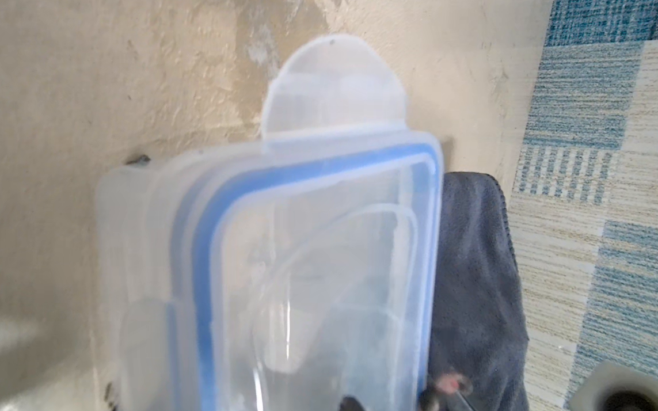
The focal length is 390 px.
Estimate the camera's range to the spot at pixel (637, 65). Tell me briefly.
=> Roughly 23.3 inches from the viewpoint.
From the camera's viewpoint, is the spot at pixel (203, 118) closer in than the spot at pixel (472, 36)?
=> Yes
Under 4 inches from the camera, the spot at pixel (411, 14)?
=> No
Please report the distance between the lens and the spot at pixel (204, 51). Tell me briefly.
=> Depth: 4.2 inches.
